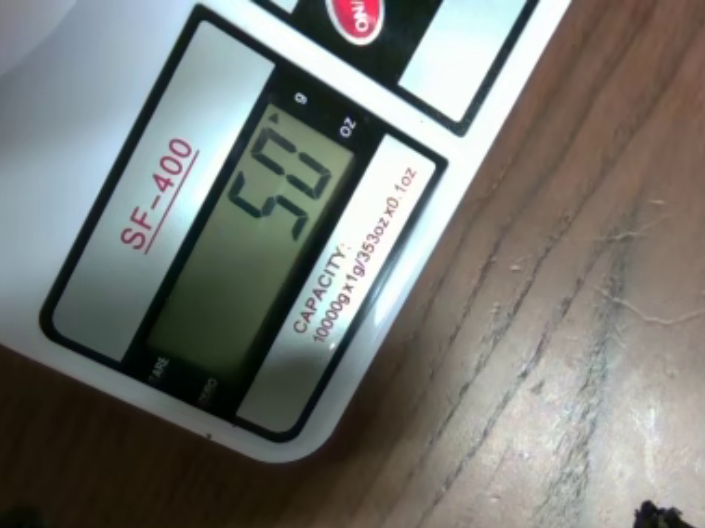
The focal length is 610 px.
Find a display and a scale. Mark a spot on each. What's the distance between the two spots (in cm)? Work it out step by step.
Display: pixel (289, 173), depth ≈ 12.0 cm
Scale: pixel (168, 212), depth ≈ 11.7 cm
Offset across the image ≈ 2.5 cm
Depth offset = 12.0 - 11.7 = 0.3 cm
Total distance = √(offset across the image² + depth offset²) = √(2.5² + 0.3²) = 2.5 cm
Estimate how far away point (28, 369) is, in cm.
13.9
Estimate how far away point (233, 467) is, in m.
0.146
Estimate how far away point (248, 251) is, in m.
0.122
